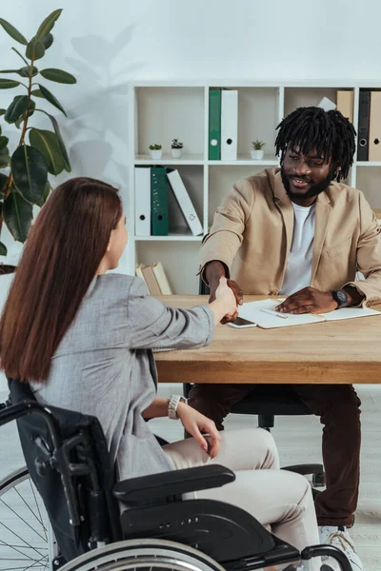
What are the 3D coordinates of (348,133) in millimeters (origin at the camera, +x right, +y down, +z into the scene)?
(548, -528, 2561)

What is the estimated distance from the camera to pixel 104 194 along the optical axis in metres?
1.38

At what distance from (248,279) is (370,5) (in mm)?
1712

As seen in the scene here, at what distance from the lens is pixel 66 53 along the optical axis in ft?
11.6

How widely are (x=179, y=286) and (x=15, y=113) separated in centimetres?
119

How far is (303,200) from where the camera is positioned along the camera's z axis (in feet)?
8.18

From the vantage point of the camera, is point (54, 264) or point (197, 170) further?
point (197, 170)

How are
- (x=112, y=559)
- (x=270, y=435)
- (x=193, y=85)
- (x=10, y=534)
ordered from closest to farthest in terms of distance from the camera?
1. (x=112, y=559)
2. (x=270, y=435)
3. (x=10, y=534)
4. (x=193, y=85)

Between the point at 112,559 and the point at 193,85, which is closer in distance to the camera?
the point at 112,559

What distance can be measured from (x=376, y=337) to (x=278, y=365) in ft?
1.06

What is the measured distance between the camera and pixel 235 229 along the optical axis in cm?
246

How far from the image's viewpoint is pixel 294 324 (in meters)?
1.99

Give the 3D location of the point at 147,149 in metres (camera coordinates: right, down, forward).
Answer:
(-0.22, -0.67, 3.66)

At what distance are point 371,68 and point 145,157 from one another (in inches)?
45.7

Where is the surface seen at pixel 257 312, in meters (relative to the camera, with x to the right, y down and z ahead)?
(0.19, 0.08, 2.10)

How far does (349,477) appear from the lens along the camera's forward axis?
2086 mm

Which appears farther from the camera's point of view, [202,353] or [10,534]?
[10,534]

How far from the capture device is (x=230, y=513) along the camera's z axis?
133cm

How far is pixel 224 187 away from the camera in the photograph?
369 centimetres

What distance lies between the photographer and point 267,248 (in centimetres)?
253

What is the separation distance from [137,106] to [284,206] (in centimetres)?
138

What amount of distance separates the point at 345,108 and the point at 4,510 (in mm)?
2228

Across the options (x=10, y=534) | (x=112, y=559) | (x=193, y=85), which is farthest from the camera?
(x=193, y=85)
